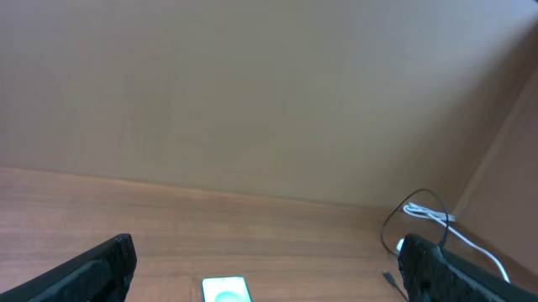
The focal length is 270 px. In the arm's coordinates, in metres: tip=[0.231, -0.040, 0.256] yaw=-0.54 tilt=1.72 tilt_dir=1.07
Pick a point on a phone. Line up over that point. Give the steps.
Phone: pixel (215, 288)
Where the gripper would land: below the picture
Gap right in the picture ≈ -0.003 m
Gap up in the picture ≈ 0.244 m
Picture right, in the arm's axes = (cos(yaw), sin(yaw)) = (cos(-0.54), sin(-0.54)) = (0.858, -0.514)
Picture up, in the arm's axes = (-sin(yaw), cos(yaw)) = (0.514, 0.858)
Move = gap right × picture right + gap up × picture up = -0.003 × (0.858, -0.514) + 0.244 × (0.514, 0.858) = (0.123, 0.211) m
Target = tip + move = (0.231, -0.040) + (0.123, 0.211) = (0.354, 0.171) m
Distance to move = √(0.123² + 0.211²) = 0.244 m
Already lined up (within 0.02 m)? 0.244 ≥ 0.02, so no
